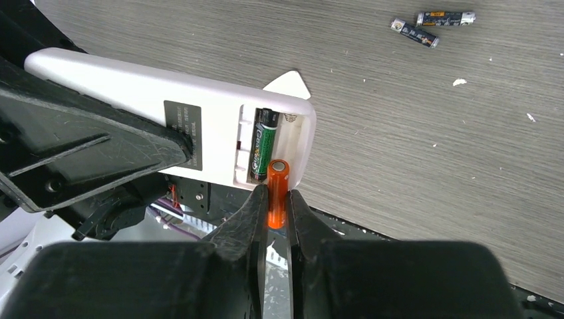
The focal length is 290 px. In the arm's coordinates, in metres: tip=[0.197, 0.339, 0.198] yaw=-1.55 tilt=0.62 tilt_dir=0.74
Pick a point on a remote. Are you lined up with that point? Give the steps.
Remote: pixel (166, 106)
Going straight down, the gripper lands at: (356, 110)
Gap right in the image ≈ -0.044 m
Gap up in the image ≈ 0.046 m
Image right, in the arm's axes = (cos(yaw), sin(yaw)) = (cos(-1.55), sin(-1.55)) = (0.021, -1.000)
Image up, in the arm's axes = (-sin(yaw), cos(yaw)) = (1.000, 0.021)
Move = gap right × image right + gap up × image up = -0.044 × (0.021, -1.000) + 0.046 × (1.000, 0.021) = (0.045, 0.045) m
Target = tip + move = (0.197, 0.339) + (0.045, 0.045) = (0.242, 0.384) m
Length of the move = √(0.045² + 0.045²) = 0.064 m
Lined up (within 0.02 m)? 0.064 ≥ 0.02, so no
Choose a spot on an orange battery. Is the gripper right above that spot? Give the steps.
Orange battery: pixel (277, 186)
Going straight down, the gripper lands at: (356, 110)
Gap right in the image ≈ 0.005 m (measured parallel to the ground, though from here the point appears left of the landing spot)
Gap up in the image ≈ 0.011 m (measured parallel to the ground, though from here the point appears below the landing spot)
Image right, in the arm's axes = (cos(yaw), sin(yaw)) = (cos(-1.55), sin(-1.55)) = (0.021, -1.000)
Image up, in the arm's axes = (-sin(yaw), cos(yaw)) = (1.000, 0.021)
Move = gap right × image right + gap up × image up = 0.005 × (0.021, -1.000) + 0.011 × (1.000, 0.021) = (0.011, -0.005) m
Target = tip + move = (0.197, 0.339) + (0.011, -0.005) = (0.208, 0.334) m
Length of the move = √(0.011² + (-0.005)²) = 0.012 m
Lined up (within 0.02 m)? 0.012 < 0.02, so yes
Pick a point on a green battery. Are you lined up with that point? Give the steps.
Green battery: pixel (261, 151)
Going straight down, the gripper lands at: (356, 110)
Gap right in the image ≈ -0.007 m
Gap up in the image ≈ 0.023 m (measured parallel to the ground, though from here the point appears below the landing spot)
Image right, in the arm's axes = (cos(yaw), sin(yaw)) = (cos(-1.55), sin(-1.55)) = (0.021, -1.000)
Image up, in the arm's axes = (-sin(yaw), cos(yaw)) = (1.000, 0.021)
Move = gap right × image right + gap up × image up = -0.007 × (0.021, -1.000) + 0.023 × (1.000, 0.021) = (0.023, 0.007) m
Target = tip + move = (0.197, 0.339) + (0.023, 0.007) = (0.220, 0.346) m
Length of the move = √(0.023² + 0.007²) = 0.024 m
Lined up (within 0.02 m)? 0.024 ≥ 0.02, so no
